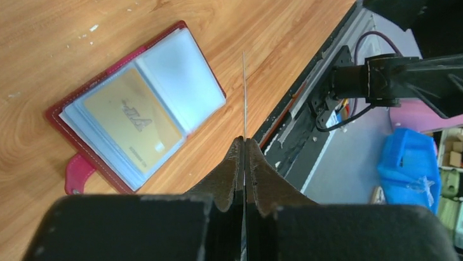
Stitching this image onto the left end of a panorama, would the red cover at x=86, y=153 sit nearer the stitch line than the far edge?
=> No.
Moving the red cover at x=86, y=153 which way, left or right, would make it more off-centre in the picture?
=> Left.
